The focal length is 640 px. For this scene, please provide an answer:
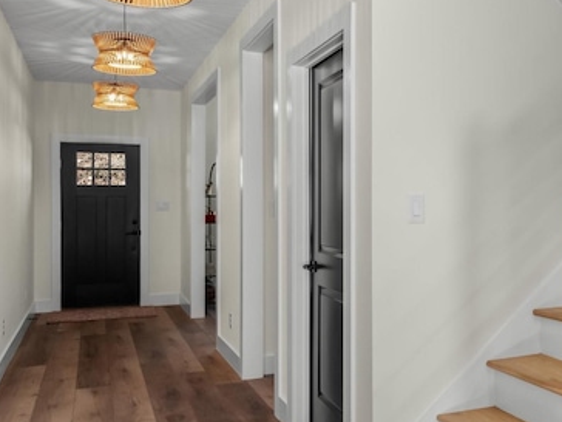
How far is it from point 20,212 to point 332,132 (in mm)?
4004

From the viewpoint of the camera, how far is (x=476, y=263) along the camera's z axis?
8.63ft

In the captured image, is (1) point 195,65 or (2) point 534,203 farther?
(1) point 195,65

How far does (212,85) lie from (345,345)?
3920 mm

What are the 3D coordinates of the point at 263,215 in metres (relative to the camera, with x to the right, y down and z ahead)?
(-0.12, 0.03, 4.53)

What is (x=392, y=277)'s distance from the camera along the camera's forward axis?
2526 mm

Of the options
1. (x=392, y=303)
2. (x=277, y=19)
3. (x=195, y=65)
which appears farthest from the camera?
(x=195, y=65)

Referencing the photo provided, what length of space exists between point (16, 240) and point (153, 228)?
2435 millimetres

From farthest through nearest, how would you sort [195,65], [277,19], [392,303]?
[195,65], [277,19], [392,303]

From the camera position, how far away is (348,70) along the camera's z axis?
2.69 meters

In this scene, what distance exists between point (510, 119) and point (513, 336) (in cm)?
93

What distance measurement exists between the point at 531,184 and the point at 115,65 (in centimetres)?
276

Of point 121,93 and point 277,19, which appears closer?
point 277,19

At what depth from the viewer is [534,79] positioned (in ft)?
8.86

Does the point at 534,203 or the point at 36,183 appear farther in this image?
the point at 36,183

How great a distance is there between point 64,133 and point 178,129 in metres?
1.30

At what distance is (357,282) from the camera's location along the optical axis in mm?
2654

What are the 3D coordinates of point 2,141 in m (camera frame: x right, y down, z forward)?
(-2.08, -0.53, 5.07)

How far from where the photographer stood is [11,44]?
18.2ft

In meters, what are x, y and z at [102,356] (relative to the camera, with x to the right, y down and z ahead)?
(-1.45, 1.19, 5.53)

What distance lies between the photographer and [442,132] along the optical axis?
2576 mm

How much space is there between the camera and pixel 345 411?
2768mm

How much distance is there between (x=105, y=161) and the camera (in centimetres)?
804
